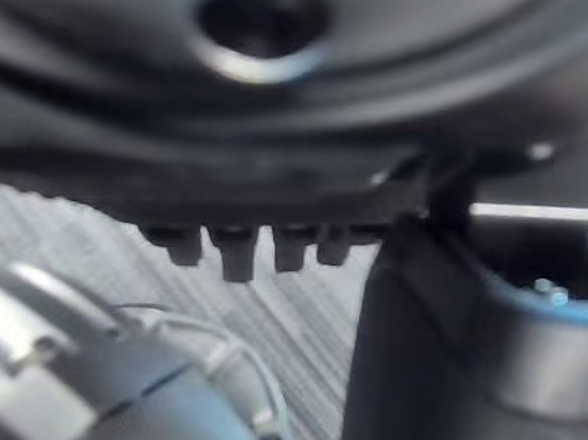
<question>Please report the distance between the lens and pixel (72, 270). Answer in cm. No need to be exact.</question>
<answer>50 cm</answer>
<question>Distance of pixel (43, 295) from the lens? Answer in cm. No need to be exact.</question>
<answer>14 cm</answer>
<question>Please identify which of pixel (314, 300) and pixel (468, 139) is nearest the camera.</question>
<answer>Pixel (468, 139)</answer>
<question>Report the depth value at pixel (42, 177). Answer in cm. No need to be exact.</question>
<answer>6 cm</answer>
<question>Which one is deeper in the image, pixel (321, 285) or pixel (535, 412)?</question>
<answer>Pixel (321, 285)</answer>
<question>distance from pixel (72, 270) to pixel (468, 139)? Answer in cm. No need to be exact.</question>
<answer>54 cm</answer>
